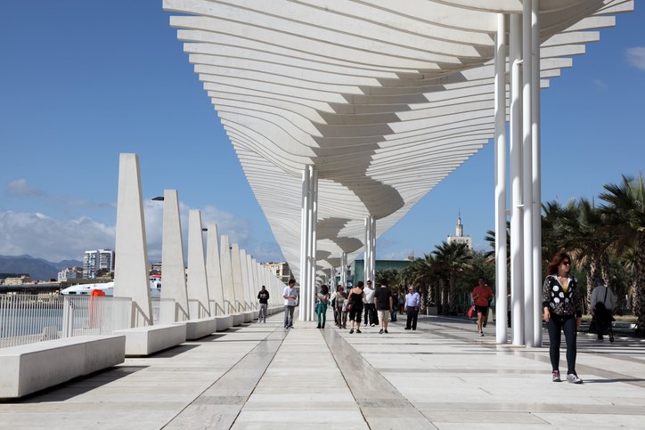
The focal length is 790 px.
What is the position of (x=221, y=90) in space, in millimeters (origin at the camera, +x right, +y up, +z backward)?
(-2955, 3645, -23141)

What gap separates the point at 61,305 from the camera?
10.8m

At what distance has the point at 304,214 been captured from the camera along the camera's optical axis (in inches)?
1184

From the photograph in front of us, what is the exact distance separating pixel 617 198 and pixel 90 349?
17.7 meters

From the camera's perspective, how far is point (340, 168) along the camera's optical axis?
3145 centimetres

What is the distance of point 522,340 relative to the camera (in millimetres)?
15047

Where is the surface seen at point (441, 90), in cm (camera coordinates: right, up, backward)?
(347, 364, -2308)

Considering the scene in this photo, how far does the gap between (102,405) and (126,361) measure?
466 centimetres

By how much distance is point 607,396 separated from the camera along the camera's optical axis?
7715mm

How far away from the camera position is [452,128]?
89.0ft

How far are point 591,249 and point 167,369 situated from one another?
78.1ft

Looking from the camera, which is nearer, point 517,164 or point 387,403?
point 387,403

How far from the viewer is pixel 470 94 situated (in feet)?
78.8

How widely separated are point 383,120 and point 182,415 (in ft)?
65.2

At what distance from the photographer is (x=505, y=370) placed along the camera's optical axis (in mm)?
10203

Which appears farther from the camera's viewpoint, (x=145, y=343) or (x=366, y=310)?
(x=366, y=310)

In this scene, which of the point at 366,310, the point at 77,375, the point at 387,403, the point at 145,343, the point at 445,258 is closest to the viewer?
the point at 387,403

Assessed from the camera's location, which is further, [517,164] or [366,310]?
[366,310]

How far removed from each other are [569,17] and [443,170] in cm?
1929

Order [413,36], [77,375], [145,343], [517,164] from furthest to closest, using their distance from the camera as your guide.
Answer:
[413,36] → [517,164] → [145,343] → [77,375]

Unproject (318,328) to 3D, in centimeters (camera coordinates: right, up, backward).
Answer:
(-12, -344, -2388)

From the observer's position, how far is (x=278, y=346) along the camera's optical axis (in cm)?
1503

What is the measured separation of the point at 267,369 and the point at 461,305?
57.4m
